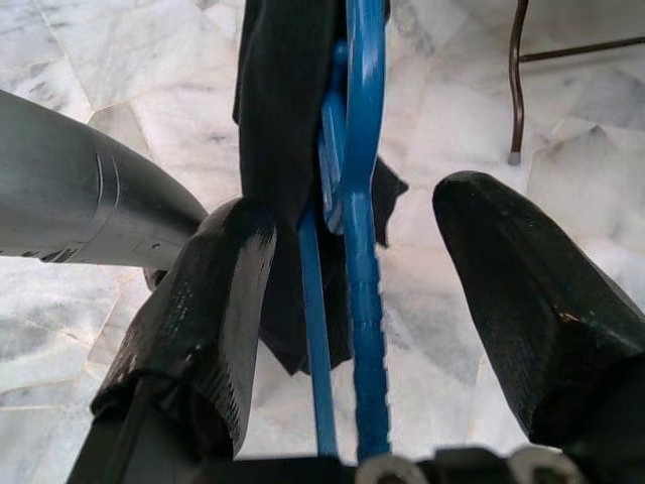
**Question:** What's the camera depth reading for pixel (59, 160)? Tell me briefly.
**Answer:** The depth is 0.225 metres.

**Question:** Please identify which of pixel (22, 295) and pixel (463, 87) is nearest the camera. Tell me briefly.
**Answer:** Should be pixel (22, 295).

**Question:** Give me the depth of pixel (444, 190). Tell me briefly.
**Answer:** Its depth is about 0.098 metres.

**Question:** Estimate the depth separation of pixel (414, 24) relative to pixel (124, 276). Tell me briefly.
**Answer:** Estimated 0.302 metres.

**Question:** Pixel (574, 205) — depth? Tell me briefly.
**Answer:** Depth: 0.857 metres.

